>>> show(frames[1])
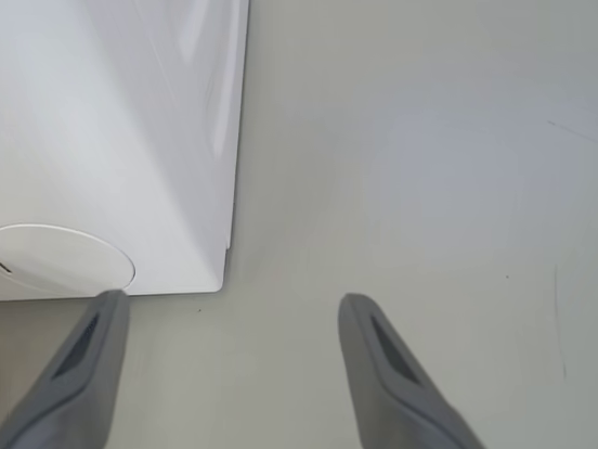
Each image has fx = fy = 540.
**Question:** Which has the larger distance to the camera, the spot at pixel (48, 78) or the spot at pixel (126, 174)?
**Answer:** spot at pixel (126, 174)

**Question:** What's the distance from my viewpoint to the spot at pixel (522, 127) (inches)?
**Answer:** 18

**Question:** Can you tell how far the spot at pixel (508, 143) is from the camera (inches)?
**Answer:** 18

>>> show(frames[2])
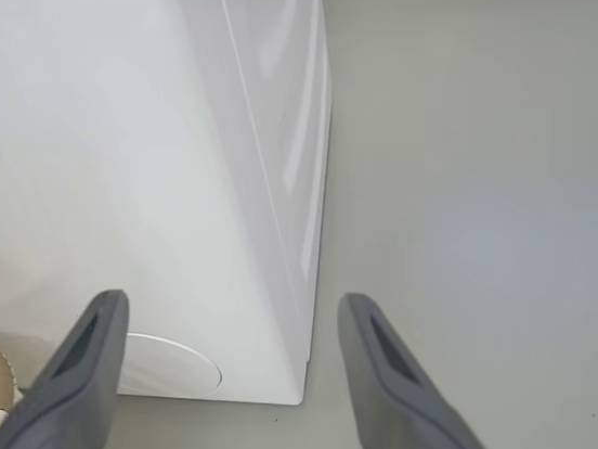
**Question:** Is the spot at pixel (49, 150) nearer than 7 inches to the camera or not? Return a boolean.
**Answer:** false

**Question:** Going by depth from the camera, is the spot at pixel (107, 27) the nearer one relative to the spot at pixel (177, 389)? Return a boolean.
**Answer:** true

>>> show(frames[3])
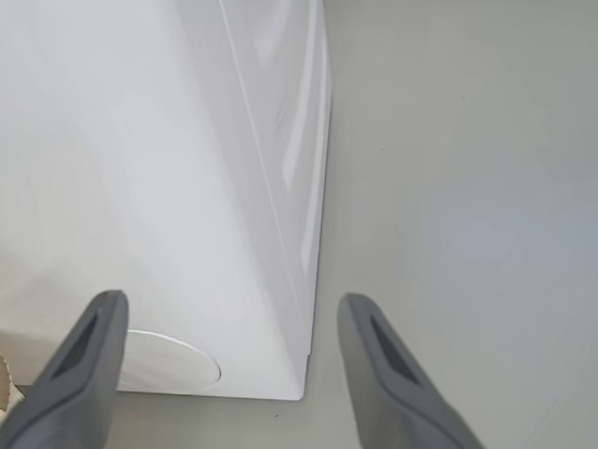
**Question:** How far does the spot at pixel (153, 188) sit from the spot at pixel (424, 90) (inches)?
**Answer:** 19

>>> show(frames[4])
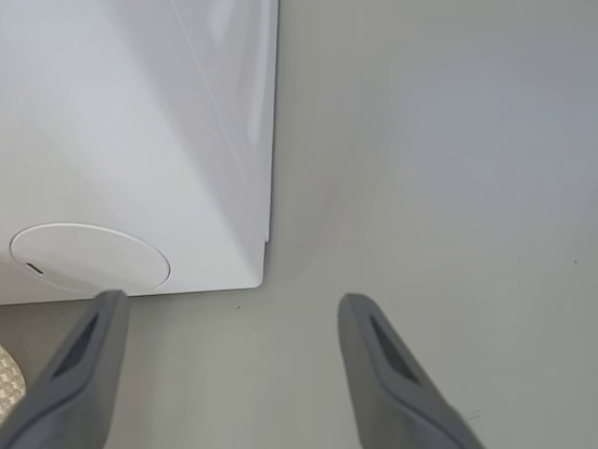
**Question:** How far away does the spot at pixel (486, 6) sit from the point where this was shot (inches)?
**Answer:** 19

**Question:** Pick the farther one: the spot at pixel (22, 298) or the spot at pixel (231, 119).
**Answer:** spot at pixel (22, 298)

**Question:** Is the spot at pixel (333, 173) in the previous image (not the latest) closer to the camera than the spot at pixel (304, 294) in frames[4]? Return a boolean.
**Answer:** false

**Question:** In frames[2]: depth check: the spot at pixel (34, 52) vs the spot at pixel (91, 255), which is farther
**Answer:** spot at pixel (91, 255)

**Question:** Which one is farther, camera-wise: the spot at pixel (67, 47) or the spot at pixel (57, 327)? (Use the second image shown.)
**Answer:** spot at pixel (57, 327)

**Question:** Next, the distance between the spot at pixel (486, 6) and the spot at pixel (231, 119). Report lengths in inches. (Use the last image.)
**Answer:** 12

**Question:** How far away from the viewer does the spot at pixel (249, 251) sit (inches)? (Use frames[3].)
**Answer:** 10

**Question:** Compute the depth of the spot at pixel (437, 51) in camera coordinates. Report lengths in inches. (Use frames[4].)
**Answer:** 19

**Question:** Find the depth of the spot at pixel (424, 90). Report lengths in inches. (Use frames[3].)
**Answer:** 25

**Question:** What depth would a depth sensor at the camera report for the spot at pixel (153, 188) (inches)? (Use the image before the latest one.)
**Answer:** 9

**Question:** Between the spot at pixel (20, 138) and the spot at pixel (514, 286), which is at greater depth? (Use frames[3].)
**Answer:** spot at pixel (514, 286)

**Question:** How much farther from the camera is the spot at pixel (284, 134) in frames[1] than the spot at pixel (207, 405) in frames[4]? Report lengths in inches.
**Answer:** 5

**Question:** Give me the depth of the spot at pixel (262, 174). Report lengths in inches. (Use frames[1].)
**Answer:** 18

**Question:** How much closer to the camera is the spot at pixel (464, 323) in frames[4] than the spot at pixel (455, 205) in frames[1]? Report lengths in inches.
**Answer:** 3

